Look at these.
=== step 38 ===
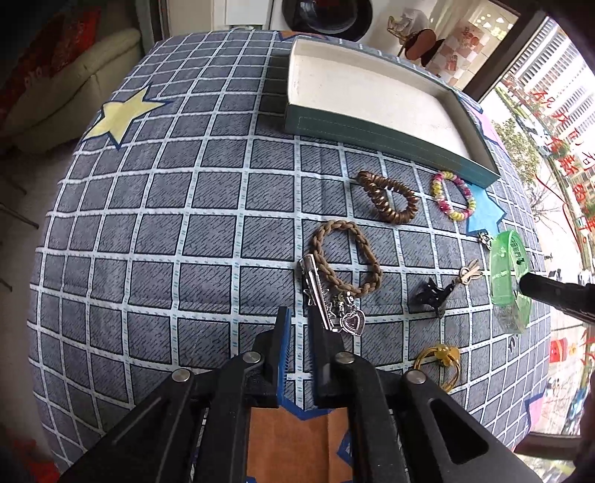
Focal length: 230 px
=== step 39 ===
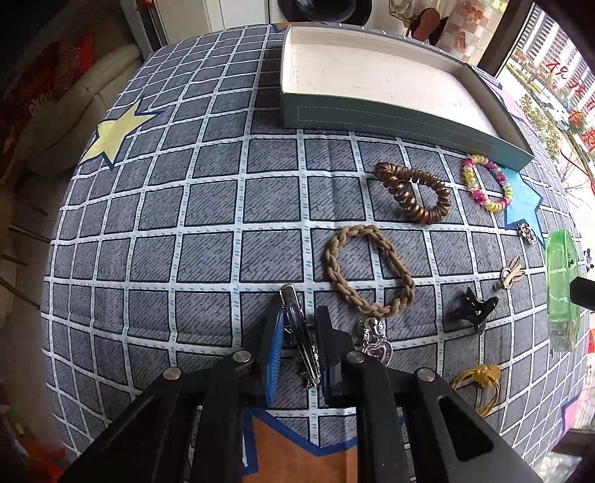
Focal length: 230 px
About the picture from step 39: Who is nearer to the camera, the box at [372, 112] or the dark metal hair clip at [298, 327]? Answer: the dark metal hair clip
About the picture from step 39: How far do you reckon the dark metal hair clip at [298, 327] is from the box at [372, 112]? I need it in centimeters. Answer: 15.8 cm
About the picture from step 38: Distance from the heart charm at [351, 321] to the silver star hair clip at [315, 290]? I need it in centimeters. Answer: 3.5 cm
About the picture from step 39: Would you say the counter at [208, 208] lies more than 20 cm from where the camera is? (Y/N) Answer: N
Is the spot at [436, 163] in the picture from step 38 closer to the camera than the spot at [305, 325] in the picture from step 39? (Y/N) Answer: N
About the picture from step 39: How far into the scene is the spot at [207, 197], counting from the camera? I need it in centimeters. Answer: 14.7 cm
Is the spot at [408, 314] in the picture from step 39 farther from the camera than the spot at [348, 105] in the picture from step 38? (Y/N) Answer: N
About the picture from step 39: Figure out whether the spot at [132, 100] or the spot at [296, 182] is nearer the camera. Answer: the spot at [296, 182]
